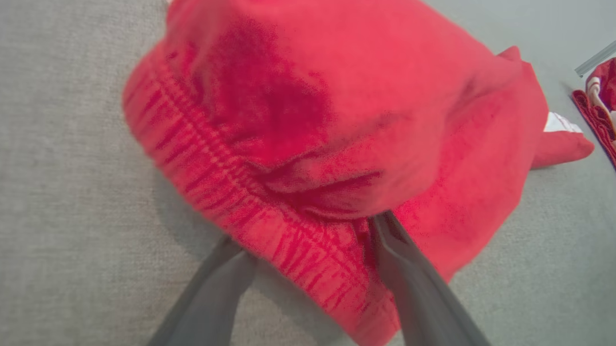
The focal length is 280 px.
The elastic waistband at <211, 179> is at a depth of 8.5 centimetres.
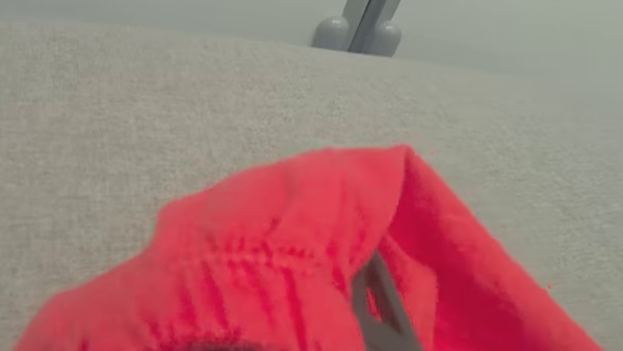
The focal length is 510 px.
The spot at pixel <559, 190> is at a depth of 26.1 centimetres.
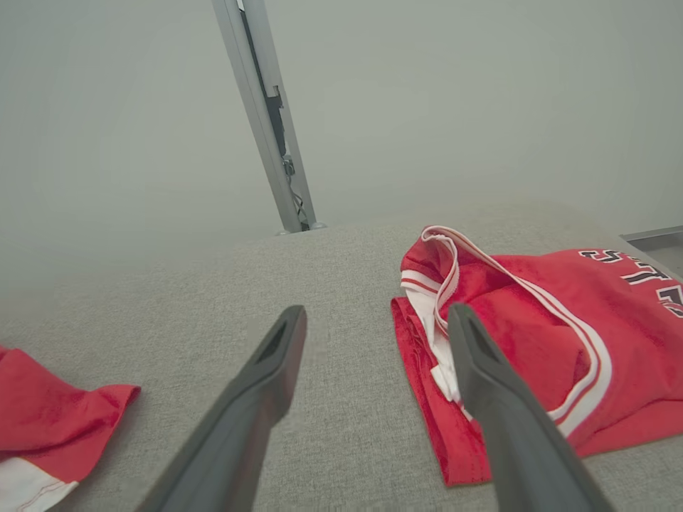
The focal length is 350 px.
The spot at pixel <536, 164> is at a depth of 71.4 centimetres.
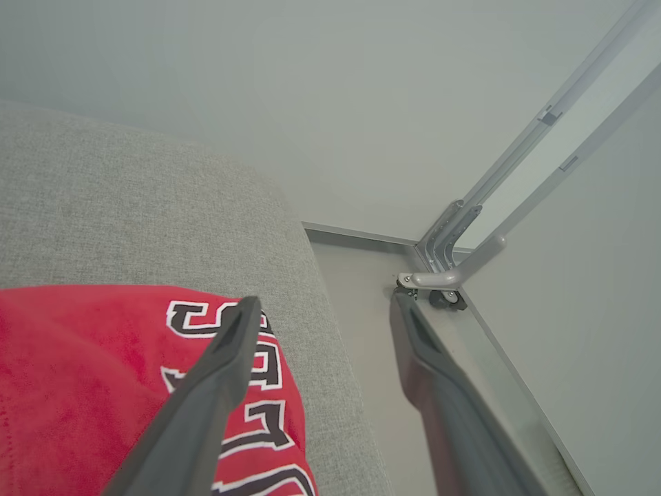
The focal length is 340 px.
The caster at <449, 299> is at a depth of 87.8 centimetres.
